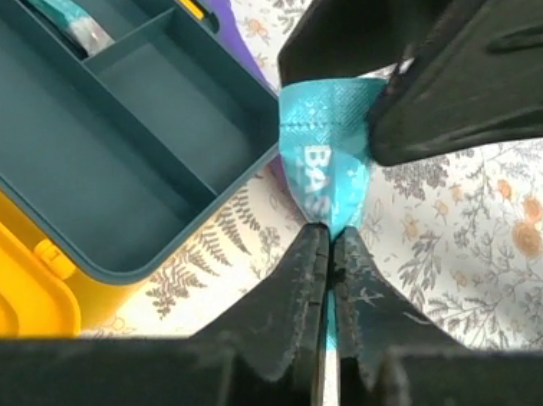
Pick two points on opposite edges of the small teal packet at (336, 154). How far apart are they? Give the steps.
True span ≈ 2.1 cm
Endpoints: (280, 145), (369, 160)
Span in the image = √((369 - 280)² + (160 - 145)²) = 90 px
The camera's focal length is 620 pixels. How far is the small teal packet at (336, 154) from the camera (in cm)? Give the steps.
Depth = focal length × true span / span in the image = 620 × 2.1 / 90 = 14.5 cm
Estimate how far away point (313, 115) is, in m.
0.139
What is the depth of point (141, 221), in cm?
33.1
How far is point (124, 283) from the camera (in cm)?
28.9
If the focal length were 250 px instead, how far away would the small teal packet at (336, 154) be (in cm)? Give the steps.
Depth = focal length × true span / span in the image = 250 × 2.1 / 90 = 5.8 cm
